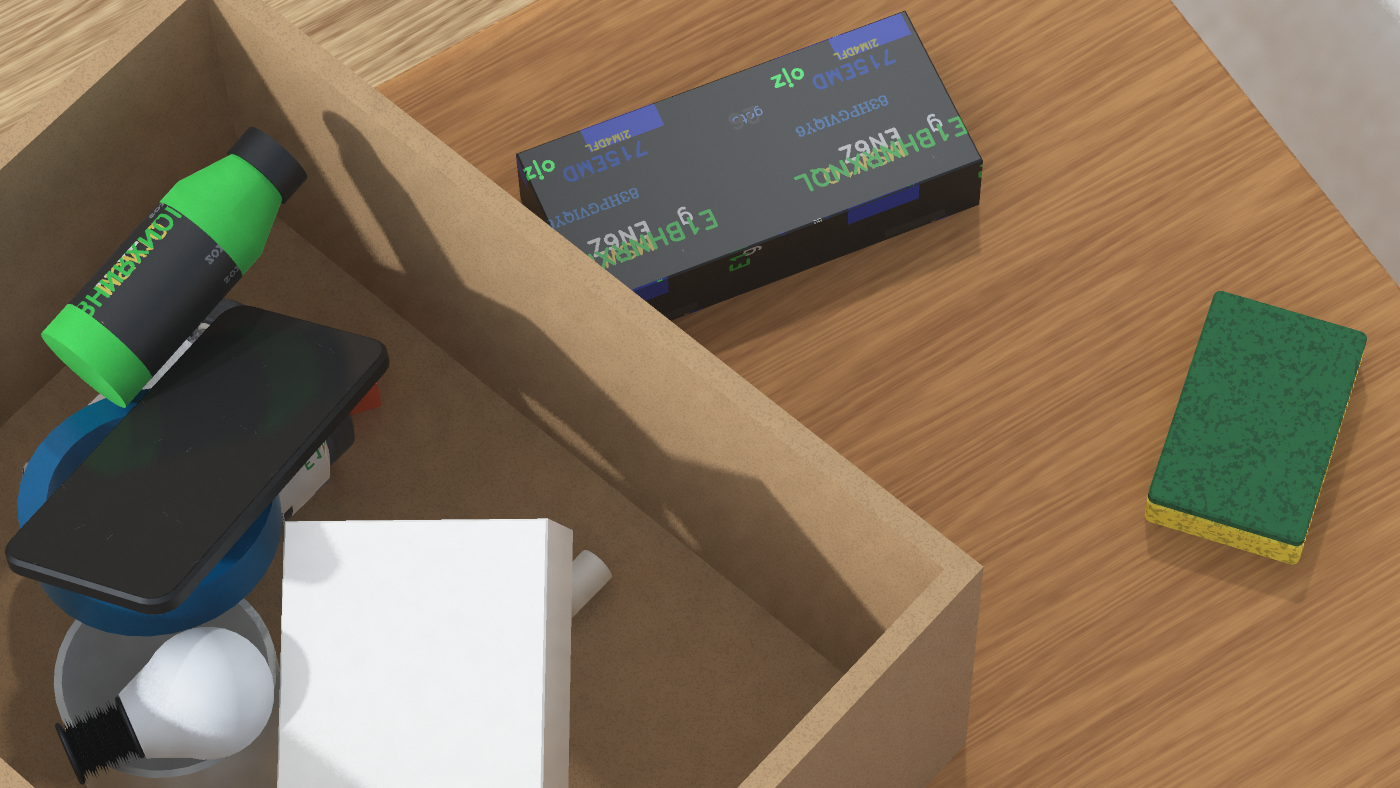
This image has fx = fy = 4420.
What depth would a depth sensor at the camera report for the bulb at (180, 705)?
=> 162 centimeters
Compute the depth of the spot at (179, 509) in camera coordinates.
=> 164 centimeters
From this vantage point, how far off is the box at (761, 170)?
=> 184 centimeters
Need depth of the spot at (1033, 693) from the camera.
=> 177 centimeters
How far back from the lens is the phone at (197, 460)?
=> 166 centimeters
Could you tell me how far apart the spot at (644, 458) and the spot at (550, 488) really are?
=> 7 centimeters
